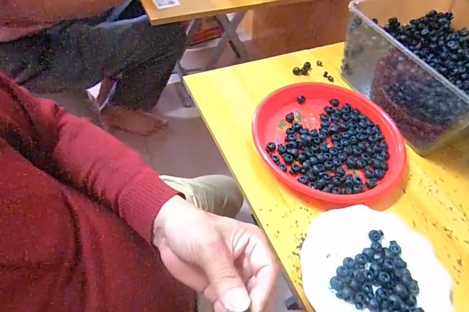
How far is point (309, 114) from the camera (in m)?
0.490
